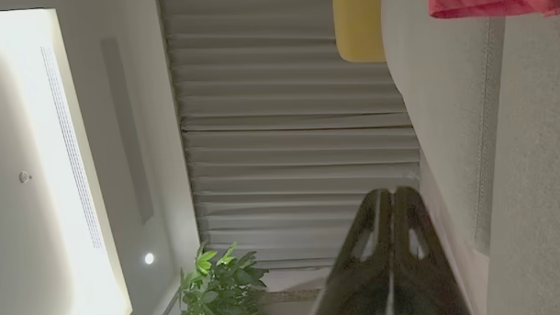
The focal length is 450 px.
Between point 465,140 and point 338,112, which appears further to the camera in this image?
point 338,112

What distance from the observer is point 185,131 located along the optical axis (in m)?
4.116

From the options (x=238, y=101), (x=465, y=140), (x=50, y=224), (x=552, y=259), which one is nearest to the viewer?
(x=552, y=259)

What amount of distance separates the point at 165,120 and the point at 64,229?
1153 mm

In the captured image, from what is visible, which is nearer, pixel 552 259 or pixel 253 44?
pixel 552 259

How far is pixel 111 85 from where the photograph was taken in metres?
3.702

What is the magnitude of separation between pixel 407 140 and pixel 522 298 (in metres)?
3.594

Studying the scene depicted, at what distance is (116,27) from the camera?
12.310 ft

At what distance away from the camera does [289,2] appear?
3.579 metres

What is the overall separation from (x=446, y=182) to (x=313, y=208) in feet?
11.302

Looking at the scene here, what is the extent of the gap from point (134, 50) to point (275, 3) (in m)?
1.167

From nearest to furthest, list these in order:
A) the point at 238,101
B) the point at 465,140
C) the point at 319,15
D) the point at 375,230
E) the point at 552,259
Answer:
1. the point at 375,230
2. the point at 552,259
3. the point at 465,140
4. the point at 319,15
5. the point at 238,101

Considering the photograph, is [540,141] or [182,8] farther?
[182,8]

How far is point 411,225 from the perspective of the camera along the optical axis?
8.8 centimetres

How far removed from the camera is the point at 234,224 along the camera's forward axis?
170.60 inches

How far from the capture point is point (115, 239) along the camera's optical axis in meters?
3.642

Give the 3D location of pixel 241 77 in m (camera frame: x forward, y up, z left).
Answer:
(3.859, 0.648, 0.290)

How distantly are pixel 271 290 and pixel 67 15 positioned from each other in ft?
8.252

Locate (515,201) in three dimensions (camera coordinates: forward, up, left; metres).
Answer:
(0.300, -0.032, -0.168)

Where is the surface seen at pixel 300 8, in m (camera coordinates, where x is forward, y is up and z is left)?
(3.582, 1.152, -0.166)

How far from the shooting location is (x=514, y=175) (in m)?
0.301

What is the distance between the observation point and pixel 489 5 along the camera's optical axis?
0.772 ft

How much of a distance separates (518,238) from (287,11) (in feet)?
11.560
